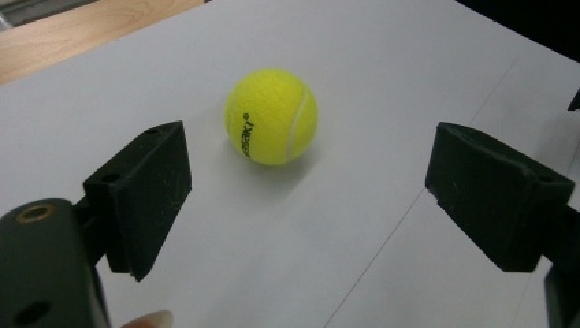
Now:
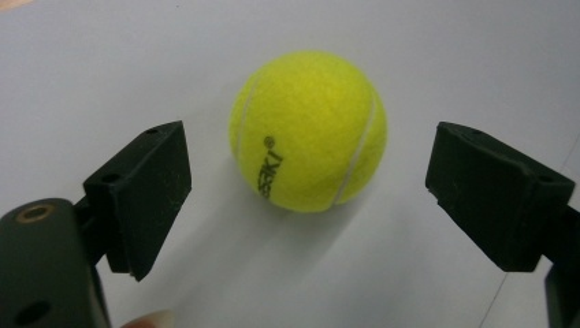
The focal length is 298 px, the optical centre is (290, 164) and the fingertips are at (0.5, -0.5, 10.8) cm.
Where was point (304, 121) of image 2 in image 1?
[264, 103]
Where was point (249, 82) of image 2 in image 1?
[234, 88]
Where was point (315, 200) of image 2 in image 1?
[274, 151]
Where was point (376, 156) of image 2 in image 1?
[308, 124]
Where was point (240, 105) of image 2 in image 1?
[230, 100]
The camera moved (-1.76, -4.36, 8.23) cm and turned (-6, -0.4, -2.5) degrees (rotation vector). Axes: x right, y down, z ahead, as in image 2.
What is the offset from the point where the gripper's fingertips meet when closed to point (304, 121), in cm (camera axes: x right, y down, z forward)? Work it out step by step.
In image 1: (264, 103)
Lens distortion: small
Corrected for the turn = (264, 103) rotated by (6, 0.4, 2.5) degrees = (269, 69)
Parallax in y = 69 - 121 = -52 px
Pixels from centre = 69 - 164 = -95 px
Depth = (focal length · move down - pixels from centre · move ahead) / parallax = (298 · (-4.36) - (-95) · 8.23) / (-52) = (-1299.28 - (-781.85)) / (-52) = -517.43 / (-52) = 10.0 cm
Right of the camera = (x - centre x) · depth / focal length = (304 - 290) · 10.0 / 298 = 0.5 cm
Down from the camera = (y - centre y) · depth / focal length = (121 - 164) · 10.0 / 298 = -1.4 cm
Offset = (right, down, depth) - fingertips = (0.5, -1.4, 10.0) - (0.5, -0.5, 10.8) = (0.0, -0.9, -0.8) cm
Would the fingertips close on that exact spot? maybe
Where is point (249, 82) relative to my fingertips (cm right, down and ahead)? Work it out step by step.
In image 1: (234, 88)
Lens distortion: small
Corrected for the turn = (234, 88) rotated by (6, 0.4, 2.5) degrees = (238, 51)
Parallax in y = 51 - 82 = -31 px
Pixels from centre = 51 - 164 = -113 px
Depth = (focal length · move down - pixels from centre · move ahead) / parallax = (298 · (-4.36) - (-113) · 8.23) / (-31) = (-1299.28 - (-929.99)) / (-31) = -369.29 / (-31) = 11.9 cm
Right of the camera = (x - centre x) · depth / focal length = (249 - 290) · 11.9 / 298 = -1.6 cm
Down from the camera = (y - centre y) · depth / focal length = (82 - 164) · 11.9 / 298 = -3.3 cm
Offset = (right, down, depth) - fingertips = (-1.6, -3.3, 11.9) - (0.5, -0.5, 10.8) = (-2.1, -2.8, 1.1) cm
Would the fingertips close on that exact spot? no
